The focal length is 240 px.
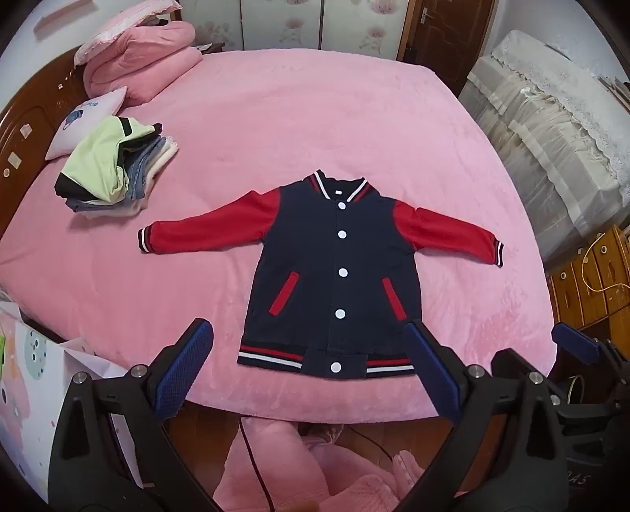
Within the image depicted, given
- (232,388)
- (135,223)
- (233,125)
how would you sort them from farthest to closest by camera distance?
1. (233,125)
2. (135,223)
3. (232,388)

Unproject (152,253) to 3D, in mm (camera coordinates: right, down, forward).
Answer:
(-372, 4, 475)

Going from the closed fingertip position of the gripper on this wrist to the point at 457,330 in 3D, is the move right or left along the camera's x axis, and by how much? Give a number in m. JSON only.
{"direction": "right", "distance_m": 0.316}

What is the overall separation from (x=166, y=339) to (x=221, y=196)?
1.182 ft

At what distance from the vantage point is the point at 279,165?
625mm

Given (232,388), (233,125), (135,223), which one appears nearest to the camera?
(232,388)

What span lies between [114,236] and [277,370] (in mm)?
542

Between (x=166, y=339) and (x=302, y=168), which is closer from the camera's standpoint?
(x=166, y=339)

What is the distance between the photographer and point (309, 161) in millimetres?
638

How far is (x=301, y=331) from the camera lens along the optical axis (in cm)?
41.9

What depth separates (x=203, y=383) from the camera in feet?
1.194

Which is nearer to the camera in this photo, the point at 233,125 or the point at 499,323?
the point at 499,323

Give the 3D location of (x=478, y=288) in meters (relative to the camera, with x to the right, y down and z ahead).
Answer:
(0.408, 0.090, 0.486)

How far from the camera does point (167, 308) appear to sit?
1.393 ft

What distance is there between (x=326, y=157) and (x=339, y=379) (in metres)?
0.561

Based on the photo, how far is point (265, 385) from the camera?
375 mm

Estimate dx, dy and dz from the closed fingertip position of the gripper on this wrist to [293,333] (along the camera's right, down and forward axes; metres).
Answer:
(-0.035, 0.111, 0.286)

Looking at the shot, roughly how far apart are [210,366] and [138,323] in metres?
0.194

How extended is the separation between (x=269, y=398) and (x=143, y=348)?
0.279 metres

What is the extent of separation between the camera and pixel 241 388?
0.368 m

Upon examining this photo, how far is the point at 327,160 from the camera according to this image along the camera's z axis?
0.646 meters

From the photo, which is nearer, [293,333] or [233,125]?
[293,333]

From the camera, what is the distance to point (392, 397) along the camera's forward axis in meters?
0.377

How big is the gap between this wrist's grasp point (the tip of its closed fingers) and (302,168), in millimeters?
558

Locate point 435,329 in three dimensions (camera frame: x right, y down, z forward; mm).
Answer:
(257, 161, 440)

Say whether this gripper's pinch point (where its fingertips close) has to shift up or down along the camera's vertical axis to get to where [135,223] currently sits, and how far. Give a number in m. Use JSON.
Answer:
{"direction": "up", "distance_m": 0.110}

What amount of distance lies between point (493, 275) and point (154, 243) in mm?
836
